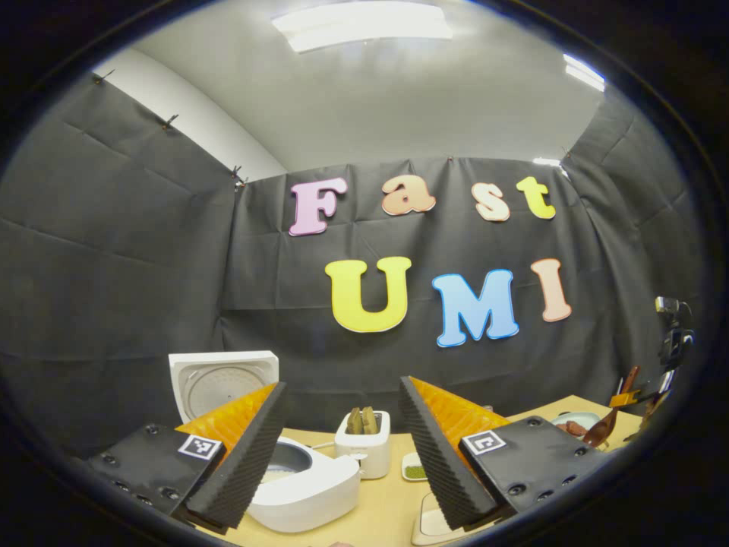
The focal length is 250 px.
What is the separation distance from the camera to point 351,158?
281.0cm

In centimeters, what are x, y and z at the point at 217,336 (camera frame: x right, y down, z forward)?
(-69.6, 34.7, 97.0)

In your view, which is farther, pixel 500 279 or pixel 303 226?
pixel 303 226

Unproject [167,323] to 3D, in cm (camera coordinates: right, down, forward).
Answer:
(-76.4, 22.2, 70.1)

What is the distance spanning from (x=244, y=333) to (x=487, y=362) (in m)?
1.029

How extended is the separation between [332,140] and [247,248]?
2.156 m

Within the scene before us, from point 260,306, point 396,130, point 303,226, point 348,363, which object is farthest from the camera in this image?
point 396,130

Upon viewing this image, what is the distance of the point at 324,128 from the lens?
2.271 m

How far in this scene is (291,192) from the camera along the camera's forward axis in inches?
47.73

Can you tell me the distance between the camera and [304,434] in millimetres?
782

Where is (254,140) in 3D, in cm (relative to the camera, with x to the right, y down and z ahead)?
(-129.5, -187.4, 234.7)

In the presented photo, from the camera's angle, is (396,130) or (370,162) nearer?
(370,162)

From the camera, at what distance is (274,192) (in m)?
1.233

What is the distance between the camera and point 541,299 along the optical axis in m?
0.792

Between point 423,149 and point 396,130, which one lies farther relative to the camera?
point 423,149

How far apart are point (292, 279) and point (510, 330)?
3.107 ft

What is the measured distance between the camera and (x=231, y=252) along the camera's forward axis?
112.0cm

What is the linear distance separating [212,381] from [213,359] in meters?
0.061

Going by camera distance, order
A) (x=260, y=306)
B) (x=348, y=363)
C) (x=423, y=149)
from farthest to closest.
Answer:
(x=423, y=149)
(x=260, y=306)
(x=348, y=363)

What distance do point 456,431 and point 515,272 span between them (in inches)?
38.97

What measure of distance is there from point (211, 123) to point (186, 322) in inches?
86.66

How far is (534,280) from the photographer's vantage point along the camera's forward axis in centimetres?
82.9

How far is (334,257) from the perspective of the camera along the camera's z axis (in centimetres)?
103.5
